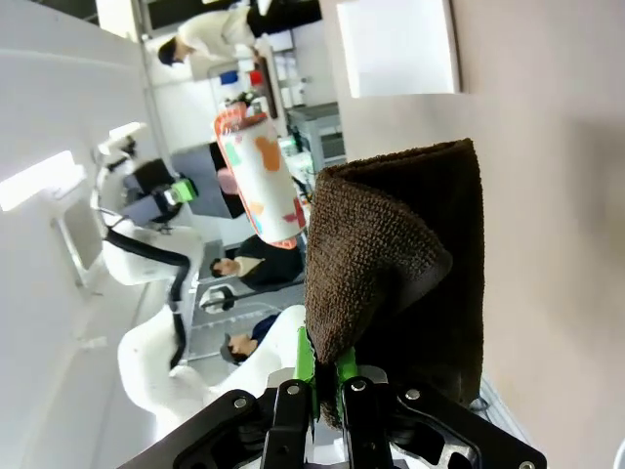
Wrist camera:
Give me the range from the camera to point [401, 204]. (Unit: m) A rough figure will do. Number only.

0.11

How far is point [109, 297] to point [247, 451]? (Unit: m) A rough figure will do. Number only.

3.17

I wonder if point [109, 297] is further away from the camera than point [592, 124].

Yes

depth of point [130, 59]
(Unit: m) A rough figure will do. Number only.

4.37

distance the brown cloth at [400, 293] and point [401, 204]
(Unit: m) A rough figure will do. Number only.

0.03

Along the optical axis, what's the offset from the brown cloth at [400, 293] to point [425, 74]? (Unit: m) A rough figure will do. Number only.

0.20

